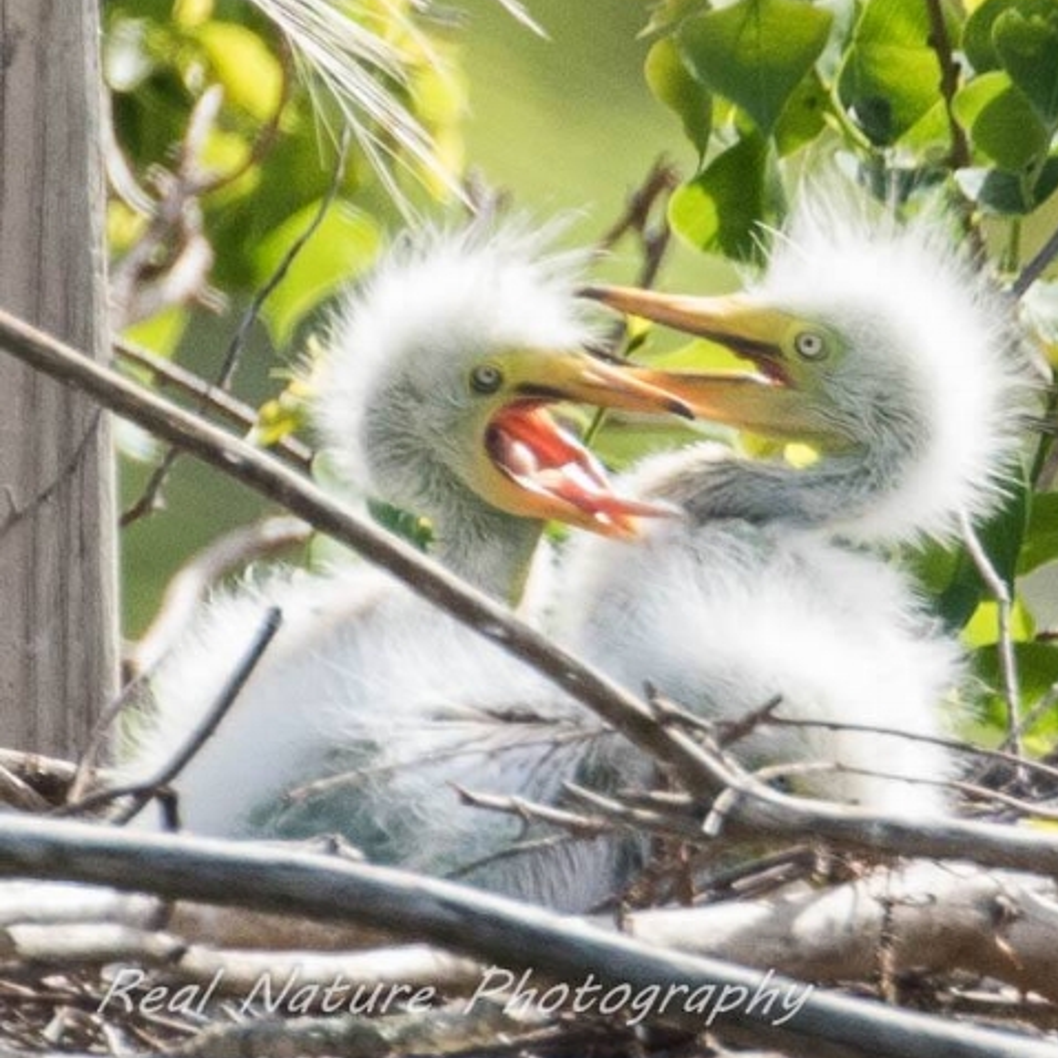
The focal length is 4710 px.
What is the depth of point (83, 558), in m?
1.027
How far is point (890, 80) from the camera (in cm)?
109.2
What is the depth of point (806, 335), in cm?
109.1
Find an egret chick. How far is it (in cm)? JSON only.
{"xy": [439, 461], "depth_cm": 108.4}
